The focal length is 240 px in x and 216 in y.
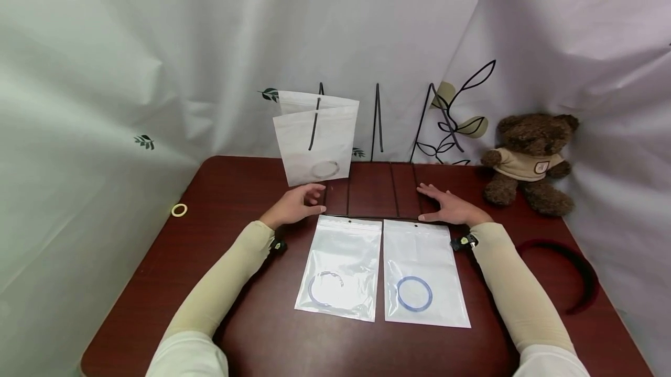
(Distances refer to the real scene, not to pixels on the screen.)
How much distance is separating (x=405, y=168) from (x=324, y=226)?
32.1 cm

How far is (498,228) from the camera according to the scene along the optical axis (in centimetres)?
48.2

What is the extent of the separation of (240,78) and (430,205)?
0.560 meters

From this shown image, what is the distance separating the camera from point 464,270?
0.527 m

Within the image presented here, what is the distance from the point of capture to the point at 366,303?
0.488 m

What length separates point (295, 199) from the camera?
540 mm

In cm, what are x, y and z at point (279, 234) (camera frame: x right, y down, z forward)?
(-14.8, 12.3, 58.4)

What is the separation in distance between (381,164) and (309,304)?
46.6cm

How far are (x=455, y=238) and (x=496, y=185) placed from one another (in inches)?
7.55

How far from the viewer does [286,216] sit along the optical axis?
50.7cm

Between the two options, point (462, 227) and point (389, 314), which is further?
point (462, 227)

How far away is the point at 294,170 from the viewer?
57.0cm

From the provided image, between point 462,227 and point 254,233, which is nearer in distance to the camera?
point 254,233

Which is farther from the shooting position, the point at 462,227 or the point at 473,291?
the point at 462,227

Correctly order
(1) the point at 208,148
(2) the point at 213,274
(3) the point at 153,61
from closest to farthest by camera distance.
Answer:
1. (2) the point at 213,274
2. (3) the point at 153,61
3. (1) the point at 208,148

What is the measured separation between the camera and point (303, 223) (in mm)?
602

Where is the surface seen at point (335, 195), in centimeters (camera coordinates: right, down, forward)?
(-1.5, 1.8, 66.5)

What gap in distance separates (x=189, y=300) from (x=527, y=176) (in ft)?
2.619

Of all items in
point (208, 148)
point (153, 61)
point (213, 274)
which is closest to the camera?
point (213, 274)

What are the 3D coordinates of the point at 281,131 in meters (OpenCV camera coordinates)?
(-0.114, -0.121, 0.460)

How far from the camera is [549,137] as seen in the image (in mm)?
533

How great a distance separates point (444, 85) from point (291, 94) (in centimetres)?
32.0

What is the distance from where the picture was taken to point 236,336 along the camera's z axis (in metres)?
0.455
